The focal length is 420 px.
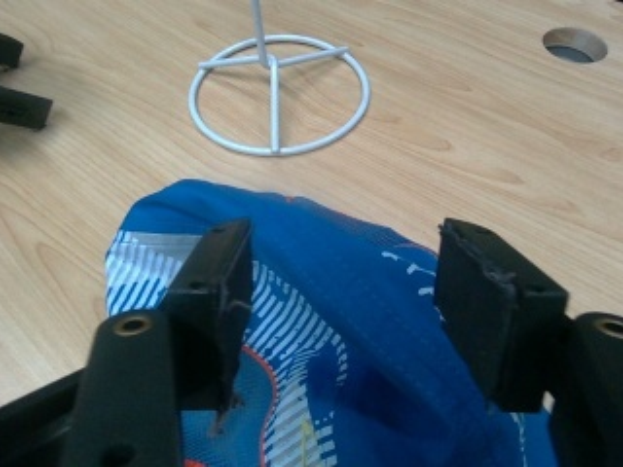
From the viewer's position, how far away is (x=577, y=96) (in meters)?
0.321

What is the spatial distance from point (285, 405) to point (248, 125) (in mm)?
215

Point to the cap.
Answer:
(349,292)

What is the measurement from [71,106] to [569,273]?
1.199 ft

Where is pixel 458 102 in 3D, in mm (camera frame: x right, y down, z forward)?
(110, -98, 318)

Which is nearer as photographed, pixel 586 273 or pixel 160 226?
pixel 160 226

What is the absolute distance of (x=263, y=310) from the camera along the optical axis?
0.184m

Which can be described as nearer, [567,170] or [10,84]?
[567,170]

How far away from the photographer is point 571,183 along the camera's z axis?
275 mm

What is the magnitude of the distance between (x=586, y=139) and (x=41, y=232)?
36.8cm

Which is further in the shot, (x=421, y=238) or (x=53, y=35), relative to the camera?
(x=53, y=35)

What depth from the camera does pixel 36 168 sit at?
11.34 inches

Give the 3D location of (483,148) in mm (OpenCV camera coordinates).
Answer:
(118, -58, 293)

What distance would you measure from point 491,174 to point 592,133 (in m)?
0.087

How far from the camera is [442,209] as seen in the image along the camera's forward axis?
0.873 ft

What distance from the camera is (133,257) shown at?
181 mm

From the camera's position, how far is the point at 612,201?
10.53 inches

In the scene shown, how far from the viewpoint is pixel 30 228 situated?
0.261m
